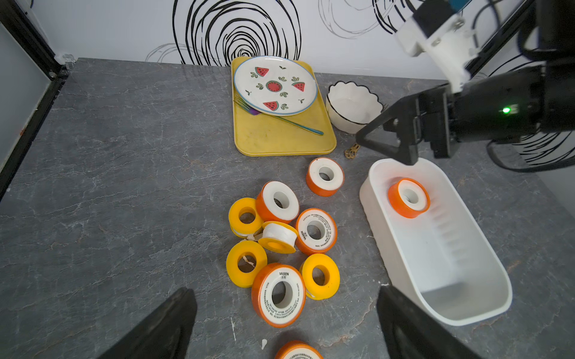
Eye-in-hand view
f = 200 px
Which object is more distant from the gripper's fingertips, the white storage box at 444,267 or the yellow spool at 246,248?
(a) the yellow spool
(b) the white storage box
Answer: b
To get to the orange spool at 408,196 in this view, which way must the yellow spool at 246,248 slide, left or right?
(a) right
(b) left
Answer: a
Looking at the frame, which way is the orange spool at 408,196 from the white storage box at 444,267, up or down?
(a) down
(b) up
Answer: b
